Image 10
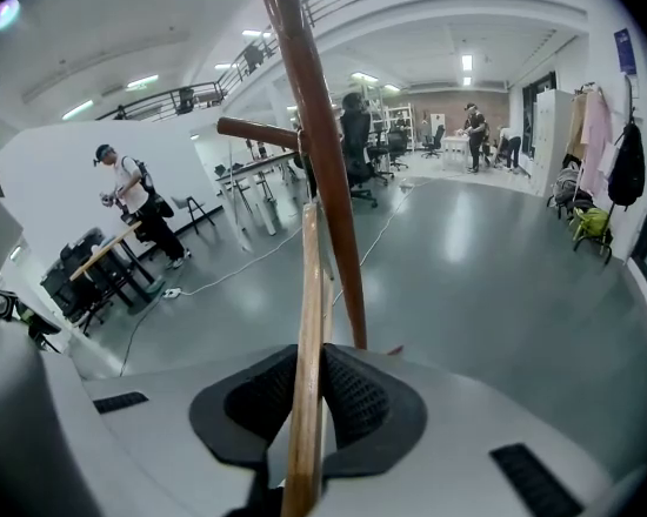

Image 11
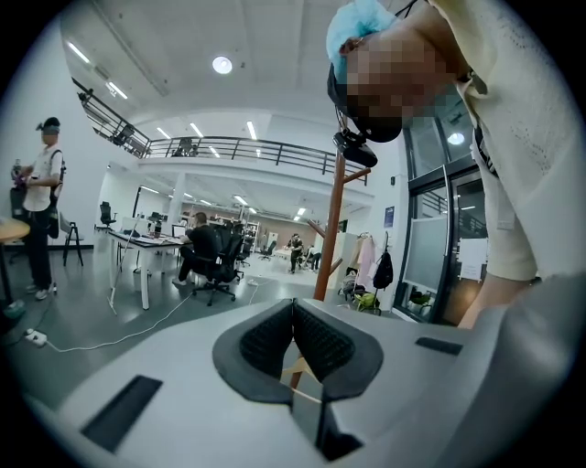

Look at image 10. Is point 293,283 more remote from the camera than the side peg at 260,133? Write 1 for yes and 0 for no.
1

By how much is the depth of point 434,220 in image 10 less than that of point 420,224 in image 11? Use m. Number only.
0.6

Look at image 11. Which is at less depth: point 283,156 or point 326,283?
point 326,283

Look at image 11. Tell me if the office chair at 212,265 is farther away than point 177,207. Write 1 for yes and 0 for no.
0

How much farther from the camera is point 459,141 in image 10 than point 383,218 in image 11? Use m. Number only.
0.5

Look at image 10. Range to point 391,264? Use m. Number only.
1.2

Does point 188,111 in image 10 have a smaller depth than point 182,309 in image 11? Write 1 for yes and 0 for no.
0

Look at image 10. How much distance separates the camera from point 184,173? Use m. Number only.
2.9

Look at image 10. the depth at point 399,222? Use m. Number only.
1.6

